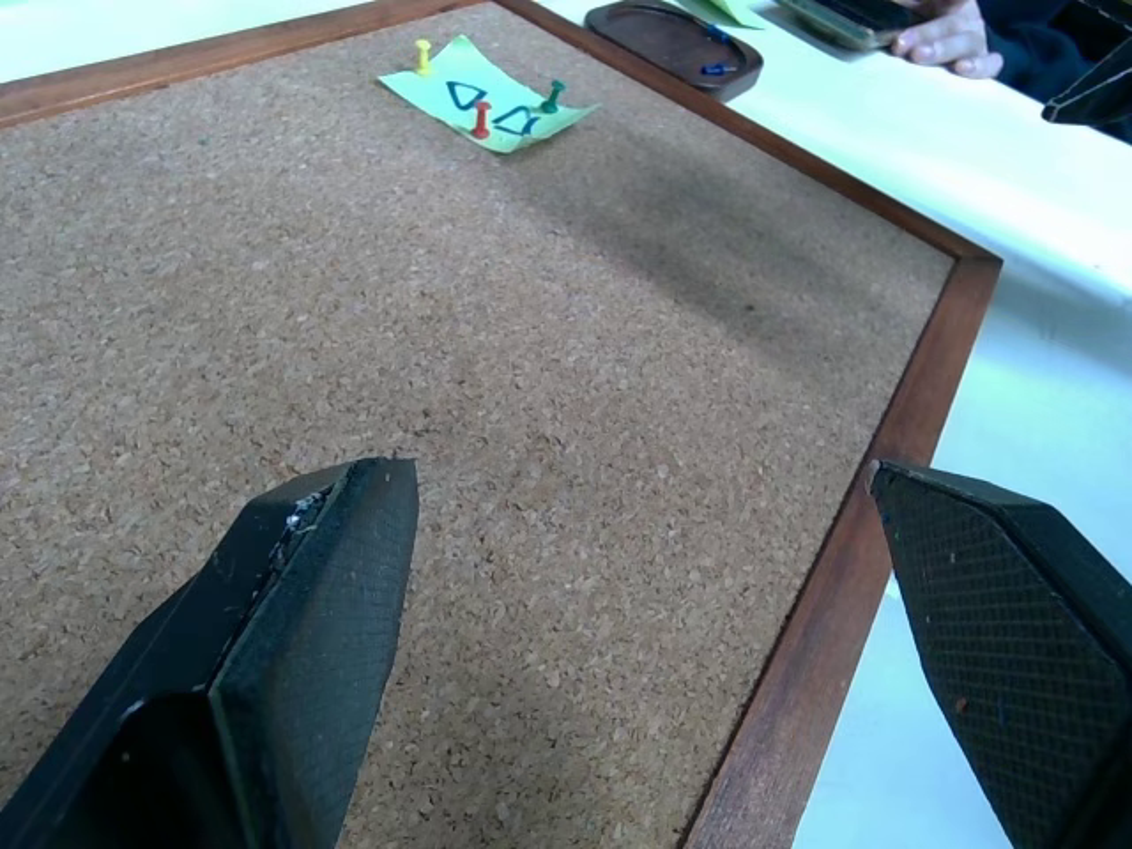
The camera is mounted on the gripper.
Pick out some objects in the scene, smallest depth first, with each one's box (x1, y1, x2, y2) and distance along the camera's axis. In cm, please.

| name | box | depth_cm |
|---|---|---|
| cork board | [0, 7, 950, 847] | 21.0 |
| green sticky note | [379, 35, 596, 154] | 29.8 |
| brown wooden tray | [585, 0, 764, 101] | 38.9 |

